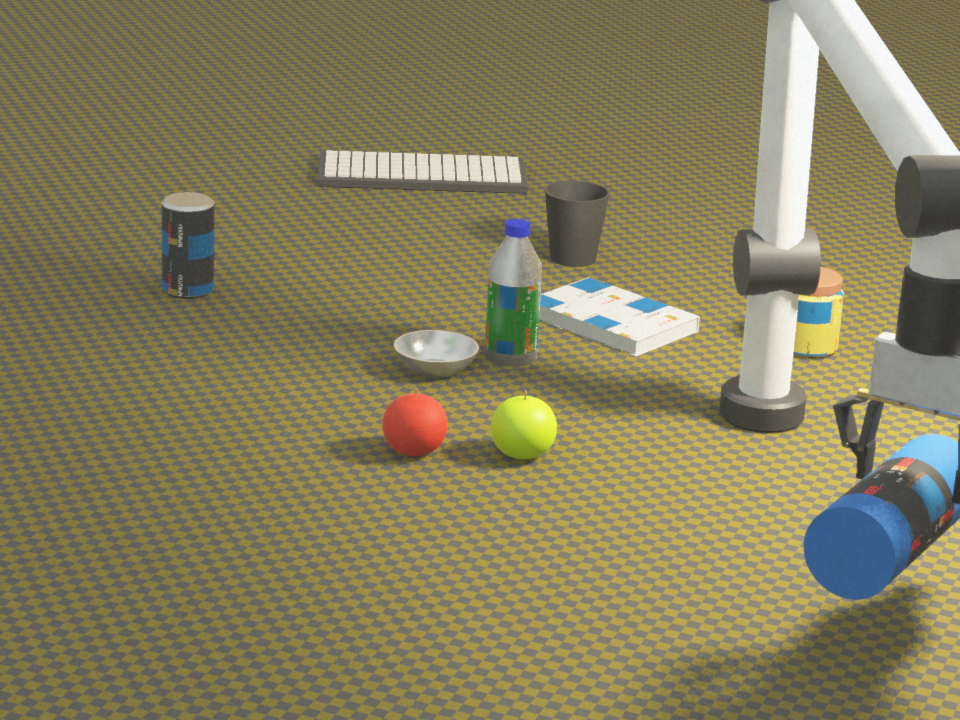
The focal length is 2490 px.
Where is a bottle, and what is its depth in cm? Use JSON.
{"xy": [885, 520], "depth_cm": 221.9}
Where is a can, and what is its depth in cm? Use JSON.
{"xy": [187, 245], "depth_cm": 309.8}
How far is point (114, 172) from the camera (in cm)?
357.8
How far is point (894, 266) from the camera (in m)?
3.359
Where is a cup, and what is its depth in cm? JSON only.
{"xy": [575, 221], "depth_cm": 326.6}
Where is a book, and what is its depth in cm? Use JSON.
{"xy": [615, 316], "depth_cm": 308.4}
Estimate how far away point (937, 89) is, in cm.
417.9
